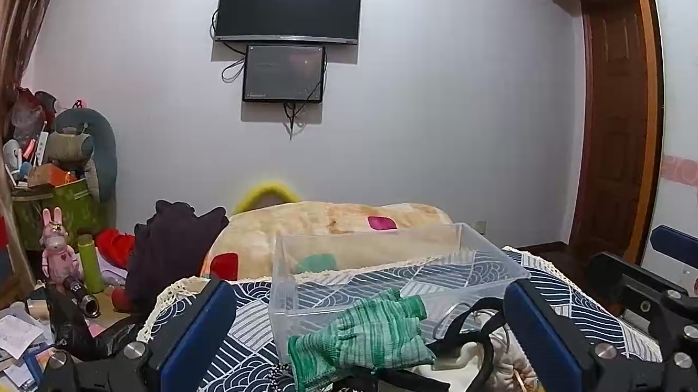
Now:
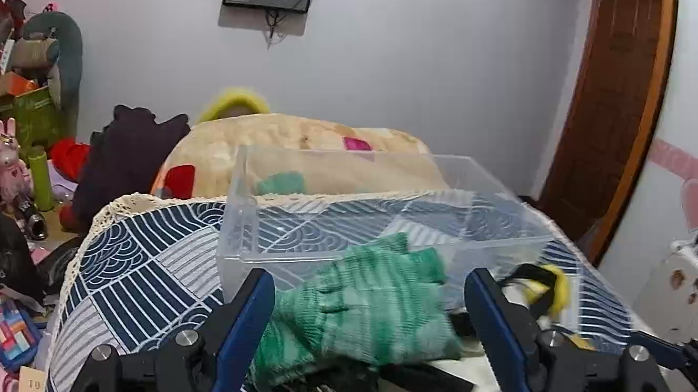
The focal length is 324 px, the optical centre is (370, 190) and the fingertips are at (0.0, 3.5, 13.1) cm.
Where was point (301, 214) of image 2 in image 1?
[331, 286]
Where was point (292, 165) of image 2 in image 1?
[324, 247]
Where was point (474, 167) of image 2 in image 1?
[469, 230]
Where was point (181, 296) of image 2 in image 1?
[241, 349]
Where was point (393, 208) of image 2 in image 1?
[407, 273]
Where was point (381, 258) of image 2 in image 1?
[379, 305]
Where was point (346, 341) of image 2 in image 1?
[354, 354]
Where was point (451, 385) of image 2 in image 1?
[430, 383]
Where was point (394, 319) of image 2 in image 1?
[386, 340]
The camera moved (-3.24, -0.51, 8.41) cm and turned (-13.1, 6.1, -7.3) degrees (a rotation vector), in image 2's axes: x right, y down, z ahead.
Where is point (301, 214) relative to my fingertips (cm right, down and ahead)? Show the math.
Same point in image 1: (331, 286)
Lens distortion: small
Corrected for the turn = (331, 286) rotated by (13.1, -6.1, 7.3) degrees = (290, 203)
Disparity in x = 290 − 301 = -11 px
Pixels from centre = 290 − 370 = -80 px
Depth = (focal length × move right − pixels from centre × move ahead) / disparity = (324 × (-3.24) − (-80) × 8.41) / (-11) = (-1049.76 − (-672.8)) / (-11) = -376.96 / (-11) = 34.3 cm
Right of the camera = (x − centre x) × depth / focal length = (301 − 370) × 34.3 / 324 = -7.3 cm
Down from the camera = (y − centre y) × depth / focal length = (214 − 190) × 34.3 / 324 = 2.5 cm
From the fingertips = (right, down, depth) − fingertips = (-7.3, 2.5, 34.3) − (0.0, 3.5, 13.1) = (-7.3, -1.0, 21.2) cm
Would closing now pinch that exact spot? no
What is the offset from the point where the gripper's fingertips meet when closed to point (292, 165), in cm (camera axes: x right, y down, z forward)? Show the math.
Same point in image 1: (324, 247)
Lens distortion: small
Corrected for the turn = (324, 247) rotated by (13.1, -6.1, 7.3) degrees = (287, 164)
Disparity in x = 287 − 292 = -5 px, too small to triangulate
Estimated depth ≈ 31.8 cm
Right of the camera ≈ -7.8 cm
Down from the camera ≈ -2.6 cm
From the fingertips = (right, down, depth) − fingertips = (-7.8, -2.6, 31.8) − (0.0, 3.5, 13.1) = (-7.8, -6.1, 18.7) cm
Would closing now pinch that exact spot? no
